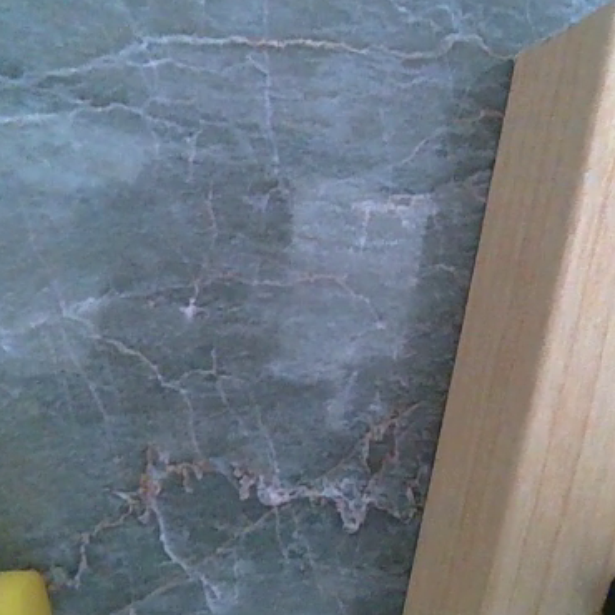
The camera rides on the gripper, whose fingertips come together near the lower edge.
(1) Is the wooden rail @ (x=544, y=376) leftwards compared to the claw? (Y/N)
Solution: N
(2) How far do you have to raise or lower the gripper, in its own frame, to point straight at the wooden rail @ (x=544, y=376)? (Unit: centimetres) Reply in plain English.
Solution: Roughly 3.6 cm up.
